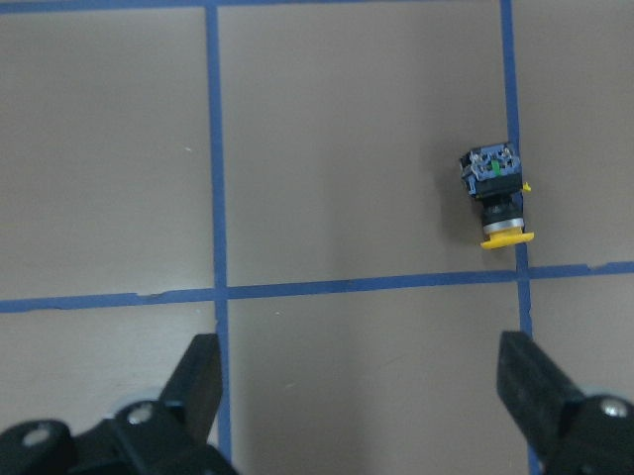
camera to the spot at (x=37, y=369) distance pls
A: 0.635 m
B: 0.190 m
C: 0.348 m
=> C: 0.348 m
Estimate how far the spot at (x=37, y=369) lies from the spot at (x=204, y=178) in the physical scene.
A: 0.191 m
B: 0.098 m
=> A: 0.191 m
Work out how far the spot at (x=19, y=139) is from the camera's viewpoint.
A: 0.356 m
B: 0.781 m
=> A: 0.356 m
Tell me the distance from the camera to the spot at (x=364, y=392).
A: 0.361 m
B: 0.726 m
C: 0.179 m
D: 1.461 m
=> A: 0.361 m
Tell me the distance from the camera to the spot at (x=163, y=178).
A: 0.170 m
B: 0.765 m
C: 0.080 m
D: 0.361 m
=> D: 0.361 m
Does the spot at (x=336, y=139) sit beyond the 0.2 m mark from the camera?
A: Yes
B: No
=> A: Yes
